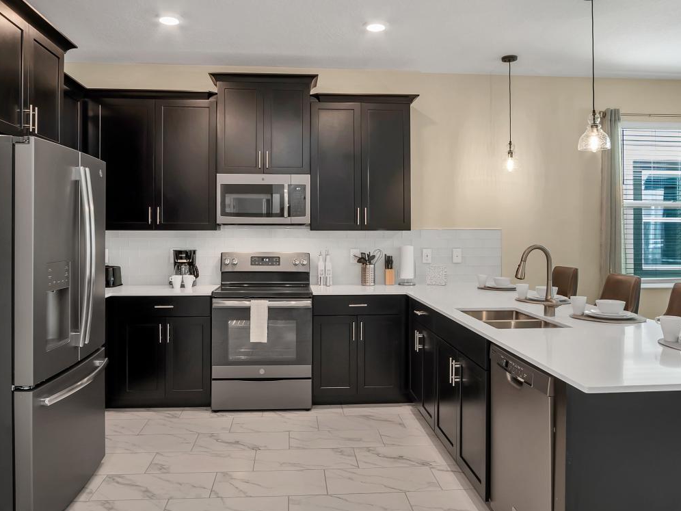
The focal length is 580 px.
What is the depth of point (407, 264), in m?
5.062
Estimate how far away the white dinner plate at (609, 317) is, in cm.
316.8
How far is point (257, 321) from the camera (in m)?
4.445
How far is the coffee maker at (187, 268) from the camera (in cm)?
498.4
